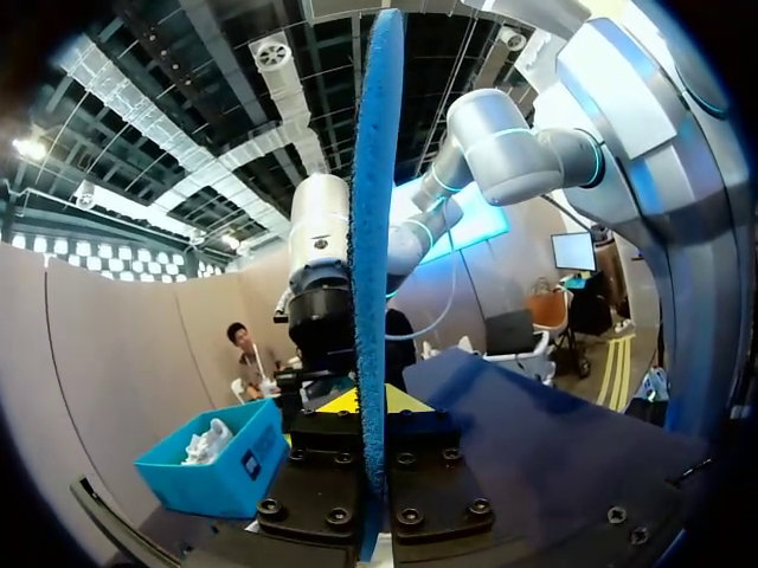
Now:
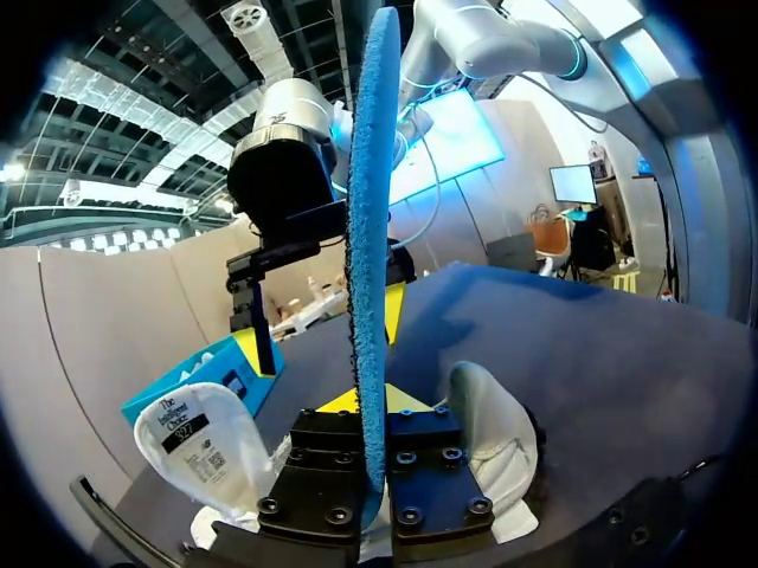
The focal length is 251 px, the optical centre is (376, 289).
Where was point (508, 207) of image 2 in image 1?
[509, 278]
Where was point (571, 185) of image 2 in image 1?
[571, 253]
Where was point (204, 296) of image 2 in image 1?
[204, 338]
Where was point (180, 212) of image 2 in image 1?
[187, 240]
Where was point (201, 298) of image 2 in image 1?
[201, 339]
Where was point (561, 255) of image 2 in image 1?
[558, 327]
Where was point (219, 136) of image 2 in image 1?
[233, 172]
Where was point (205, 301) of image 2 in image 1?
[205, 343]
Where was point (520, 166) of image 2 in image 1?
[524, 235]
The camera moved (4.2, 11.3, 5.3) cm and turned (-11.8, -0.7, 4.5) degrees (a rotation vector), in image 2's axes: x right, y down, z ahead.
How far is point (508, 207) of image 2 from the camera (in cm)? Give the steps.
In image 1: (509, 278)
Lens distortion: too large to triangulate
Estimated depth ~ 195.9 cm
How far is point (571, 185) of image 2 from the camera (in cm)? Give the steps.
In image 1: (571, 253)
Lens distortion: too large to triangulate
Estimated depth ~ 170.2 cm
